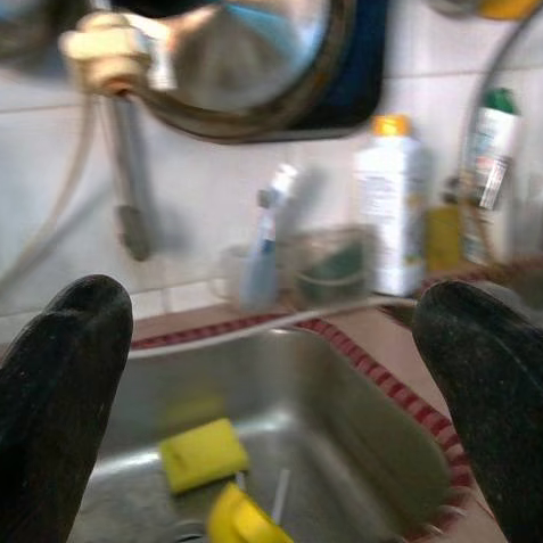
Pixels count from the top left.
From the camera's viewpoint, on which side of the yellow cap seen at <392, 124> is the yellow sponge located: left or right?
left
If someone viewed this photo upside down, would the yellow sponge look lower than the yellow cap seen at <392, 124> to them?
no
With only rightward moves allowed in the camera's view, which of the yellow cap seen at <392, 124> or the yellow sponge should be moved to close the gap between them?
the yellow sponge
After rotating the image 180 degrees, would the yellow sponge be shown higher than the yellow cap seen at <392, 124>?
yes
